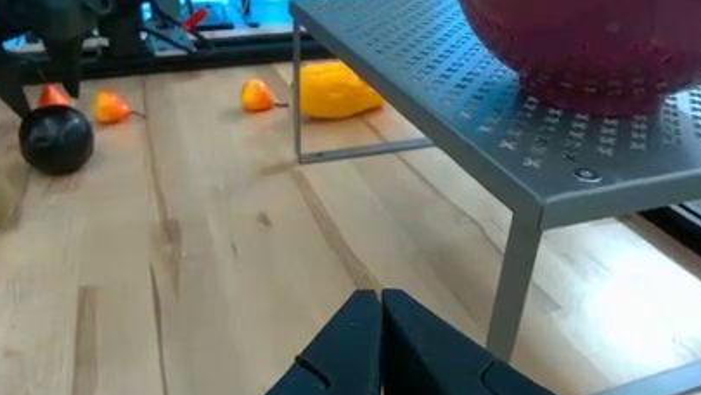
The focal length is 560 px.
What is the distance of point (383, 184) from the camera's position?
467 mm

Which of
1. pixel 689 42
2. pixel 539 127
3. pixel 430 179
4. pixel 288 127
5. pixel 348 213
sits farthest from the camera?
pixel 288 127

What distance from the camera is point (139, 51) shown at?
0.687 metres

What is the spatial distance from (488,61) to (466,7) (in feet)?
0.220

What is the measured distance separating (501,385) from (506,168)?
140 millimetres

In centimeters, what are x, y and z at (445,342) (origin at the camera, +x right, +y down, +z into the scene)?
(1.4, 2.1, 8.1)

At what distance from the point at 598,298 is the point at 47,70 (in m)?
0.627

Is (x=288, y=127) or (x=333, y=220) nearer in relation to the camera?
(x=333, y=220)

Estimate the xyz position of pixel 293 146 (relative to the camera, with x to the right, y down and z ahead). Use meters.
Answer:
(-0.053, -0.047, 0.524)

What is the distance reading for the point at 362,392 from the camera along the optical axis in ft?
0.216

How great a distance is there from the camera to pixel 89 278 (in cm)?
35.1

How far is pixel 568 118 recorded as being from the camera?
24.0cm

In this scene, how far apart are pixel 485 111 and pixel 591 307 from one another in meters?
0.166

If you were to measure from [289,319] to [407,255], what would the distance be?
9.9 cm

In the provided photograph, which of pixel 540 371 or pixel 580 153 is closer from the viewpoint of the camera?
pixel 580 153

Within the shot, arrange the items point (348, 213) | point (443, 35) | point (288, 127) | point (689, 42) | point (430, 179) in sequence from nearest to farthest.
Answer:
point (689, 42), point (443, 35), point (348, 213), point (430, 179), point (288, 127)

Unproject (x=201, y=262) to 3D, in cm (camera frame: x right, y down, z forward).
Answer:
(-9.8, 4.3, 36.9)

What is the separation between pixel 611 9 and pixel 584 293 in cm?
21.3

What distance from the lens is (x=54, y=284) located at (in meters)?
0.343

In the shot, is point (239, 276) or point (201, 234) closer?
point (239, 276)

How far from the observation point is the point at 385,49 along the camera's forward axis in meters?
0.323

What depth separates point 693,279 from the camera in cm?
36.9

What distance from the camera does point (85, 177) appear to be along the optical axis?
464 mm
